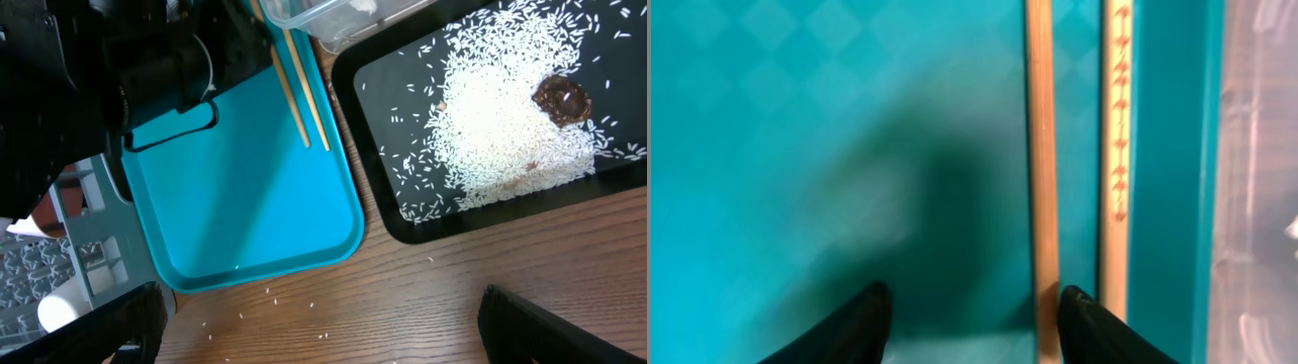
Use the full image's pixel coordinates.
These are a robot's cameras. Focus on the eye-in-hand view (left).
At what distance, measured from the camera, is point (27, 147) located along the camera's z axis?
14.9 centimetres

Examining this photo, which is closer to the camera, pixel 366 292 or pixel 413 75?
pixel 413 75

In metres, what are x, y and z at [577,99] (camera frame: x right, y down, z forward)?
(0.200, -0.063, 0.253)

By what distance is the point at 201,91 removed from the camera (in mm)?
249

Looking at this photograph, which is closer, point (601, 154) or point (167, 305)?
point (601, 154)

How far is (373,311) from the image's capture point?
1.172 ft

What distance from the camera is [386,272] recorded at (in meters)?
0.35

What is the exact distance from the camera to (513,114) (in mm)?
282

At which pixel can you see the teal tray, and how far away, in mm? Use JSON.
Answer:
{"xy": [253, 202], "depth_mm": 392}

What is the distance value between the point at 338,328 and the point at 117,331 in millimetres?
337

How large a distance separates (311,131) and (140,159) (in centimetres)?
25.6

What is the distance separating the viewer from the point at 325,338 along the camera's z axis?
383mm

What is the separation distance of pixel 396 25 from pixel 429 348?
1.051ft

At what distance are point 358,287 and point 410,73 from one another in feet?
0.75

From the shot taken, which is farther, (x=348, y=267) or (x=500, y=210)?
(x=348, y=267)

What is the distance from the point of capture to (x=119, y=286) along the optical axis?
0.40 m

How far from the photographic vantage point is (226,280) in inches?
16.16

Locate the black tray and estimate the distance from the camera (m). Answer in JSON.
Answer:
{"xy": [405, 228], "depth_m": 0.327}

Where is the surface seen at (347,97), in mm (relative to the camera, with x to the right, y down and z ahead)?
(27, -83, 328)

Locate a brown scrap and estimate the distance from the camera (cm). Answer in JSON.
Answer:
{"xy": [563, 98], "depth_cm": 25.4}
